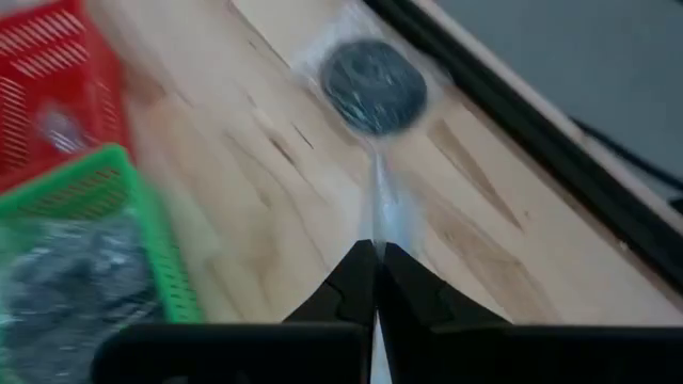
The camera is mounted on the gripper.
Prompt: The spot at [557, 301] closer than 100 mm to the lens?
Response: no

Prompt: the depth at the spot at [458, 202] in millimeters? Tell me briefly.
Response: The spot at [458, 202] is at a depth of 260 mm.

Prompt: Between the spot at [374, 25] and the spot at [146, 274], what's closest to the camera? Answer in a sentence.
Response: Of the two, the spot at [374, 25] and the spot at [146, 274], the one nearest the camera is the spot at [146, 274].

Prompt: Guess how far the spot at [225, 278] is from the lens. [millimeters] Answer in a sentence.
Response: The z-distance from the camera to the spot at [225, 278] is 259 mm.

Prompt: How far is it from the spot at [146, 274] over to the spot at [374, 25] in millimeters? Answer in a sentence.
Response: From the spot at [146, 274] to the spot at [374, 25] it is 276 mm.

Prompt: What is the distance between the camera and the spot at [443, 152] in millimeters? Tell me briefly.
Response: The depth of the spot at [443, 152] is 273 mm.

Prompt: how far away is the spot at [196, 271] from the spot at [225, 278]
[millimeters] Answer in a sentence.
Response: The Euclidean distance from the spot at [225, 278] to the spot at [196, 271] measures 24 mm.

